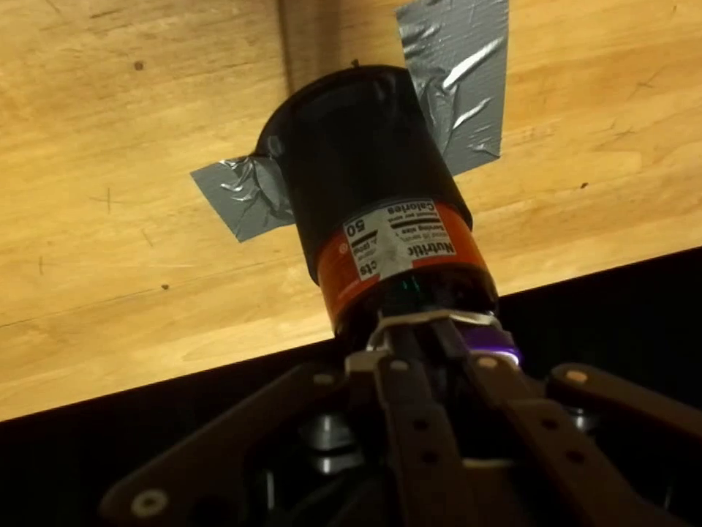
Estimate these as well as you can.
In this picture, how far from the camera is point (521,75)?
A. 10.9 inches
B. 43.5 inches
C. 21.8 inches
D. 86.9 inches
A
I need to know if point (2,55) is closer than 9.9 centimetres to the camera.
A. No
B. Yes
A
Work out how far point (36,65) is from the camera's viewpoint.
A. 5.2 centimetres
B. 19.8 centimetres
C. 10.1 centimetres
B
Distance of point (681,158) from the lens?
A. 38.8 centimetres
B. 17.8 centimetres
A
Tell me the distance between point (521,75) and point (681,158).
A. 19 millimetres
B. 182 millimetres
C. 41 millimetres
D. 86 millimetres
B
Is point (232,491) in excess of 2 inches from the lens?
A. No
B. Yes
B
